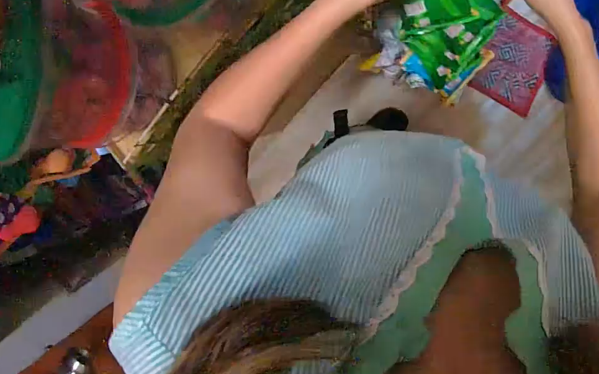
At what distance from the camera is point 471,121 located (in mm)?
1210

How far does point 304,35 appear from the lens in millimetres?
340

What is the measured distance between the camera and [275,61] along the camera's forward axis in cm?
34.6

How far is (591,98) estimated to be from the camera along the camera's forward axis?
0.300 meters

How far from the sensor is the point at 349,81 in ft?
4.092

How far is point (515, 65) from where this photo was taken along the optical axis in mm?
1166

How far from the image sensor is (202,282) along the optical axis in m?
0.192

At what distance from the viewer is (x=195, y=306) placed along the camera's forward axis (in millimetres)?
183
